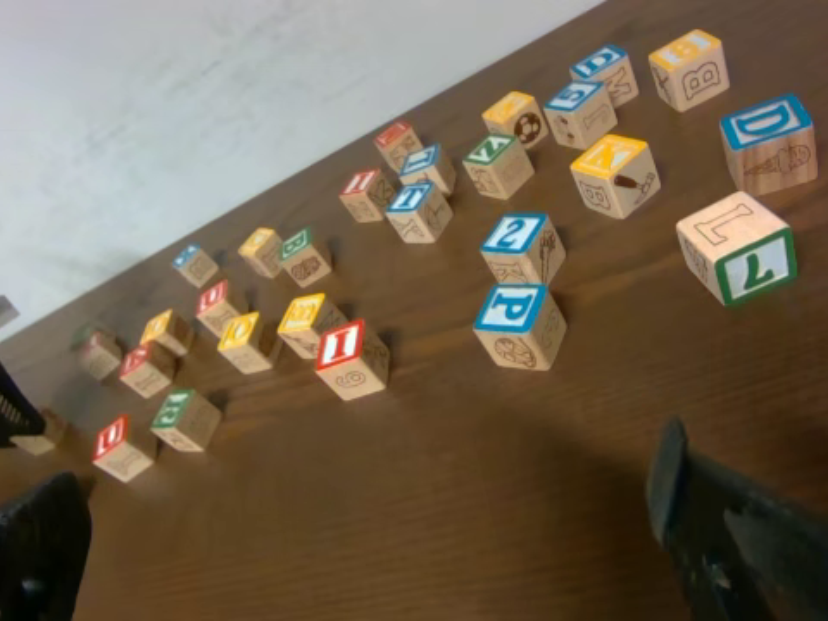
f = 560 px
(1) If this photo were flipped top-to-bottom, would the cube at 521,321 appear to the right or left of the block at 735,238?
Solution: left
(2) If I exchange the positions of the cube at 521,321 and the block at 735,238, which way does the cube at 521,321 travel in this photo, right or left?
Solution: right
